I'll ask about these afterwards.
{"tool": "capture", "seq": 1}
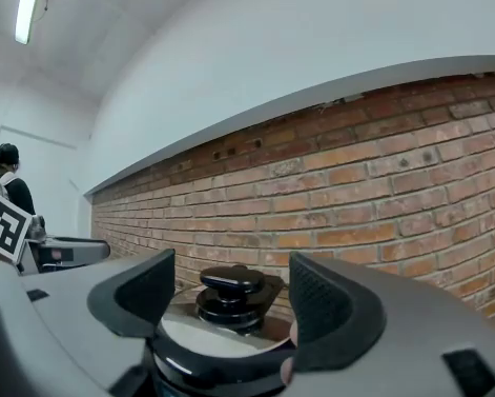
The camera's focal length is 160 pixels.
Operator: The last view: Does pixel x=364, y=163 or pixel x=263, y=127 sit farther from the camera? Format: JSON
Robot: {"estimate": "pixel x=263, y=127"}
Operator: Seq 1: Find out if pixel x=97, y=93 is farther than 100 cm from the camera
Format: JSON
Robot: {"estimate": true}
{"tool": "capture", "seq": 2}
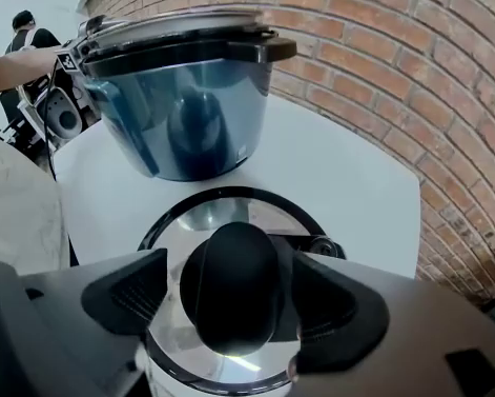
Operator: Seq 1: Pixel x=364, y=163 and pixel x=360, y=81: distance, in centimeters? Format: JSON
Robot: {"estimate_cm": 23.2}
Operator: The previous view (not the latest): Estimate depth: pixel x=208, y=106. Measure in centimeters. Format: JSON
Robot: {"estimate_cm": 50.8}
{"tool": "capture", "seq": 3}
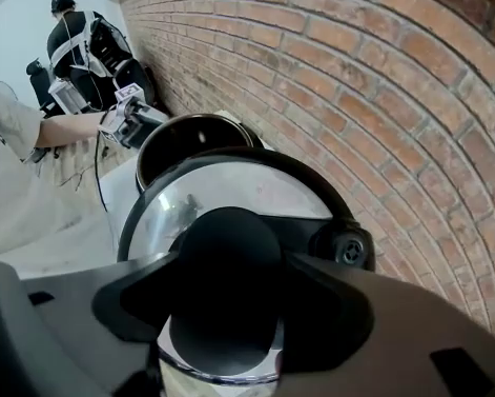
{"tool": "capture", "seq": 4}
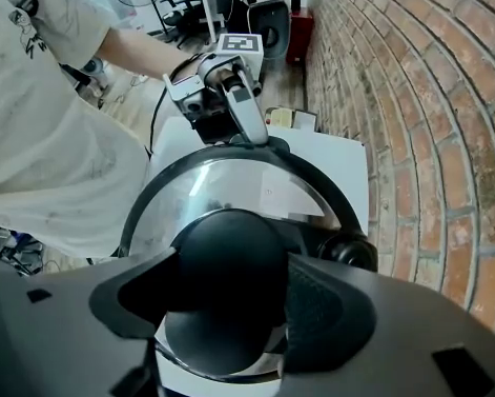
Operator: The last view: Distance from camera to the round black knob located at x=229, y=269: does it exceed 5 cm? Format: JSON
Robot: {"estimate": true}
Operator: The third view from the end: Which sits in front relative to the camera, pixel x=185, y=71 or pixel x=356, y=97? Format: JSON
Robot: {"estimate": "pixel x=185, y=71"}
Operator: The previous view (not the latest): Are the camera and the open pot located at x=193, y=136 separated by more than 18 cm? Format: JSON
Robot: {"estimate": true}
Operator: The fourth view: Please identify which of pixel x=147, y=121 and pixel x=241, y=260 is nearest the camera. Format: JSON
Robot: {"estimate": "pixel x=241, y=260"}
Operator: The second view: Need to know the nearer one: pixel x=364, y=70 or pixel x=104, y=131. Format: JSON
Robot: {"estimate": "pixel x=364, y=70"}
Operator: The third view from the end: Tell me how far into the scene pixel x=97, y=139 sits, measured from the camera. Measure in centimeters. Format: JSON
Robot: {"estimate_cm": 28.5}
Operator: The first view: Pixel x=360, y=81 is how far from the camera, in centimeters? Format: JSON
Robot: {"estimate_cm": 32.8}
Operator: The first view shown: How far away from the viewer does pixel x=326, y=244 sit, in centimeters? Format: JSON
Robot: {"estimate_cm": 44.6}
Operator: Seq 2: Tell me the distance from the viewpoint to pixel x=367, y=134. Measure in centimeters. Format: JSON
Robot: {"estimate_cm": 35.4}
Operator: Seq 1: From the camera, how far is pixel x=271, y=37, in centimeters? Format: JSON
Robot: {"estimate_cm": 40.1}
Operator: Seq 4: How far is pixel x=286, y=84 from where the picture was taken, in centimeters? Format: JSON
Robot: {"estimate_cm": 129.7}
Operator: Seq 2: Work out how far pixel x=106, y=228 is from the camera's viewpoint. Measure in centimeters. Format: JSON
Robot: {"estimate_cm": 19.5}
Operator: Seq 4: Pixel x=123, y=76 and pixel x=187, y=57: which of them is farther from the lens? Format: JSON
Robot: {"estimate": "pixel x=123, y=76"}
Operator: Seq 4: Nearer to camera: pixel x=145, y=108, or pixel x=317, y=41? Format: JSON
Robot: {"estimate": "pixel x=317, y=41"}
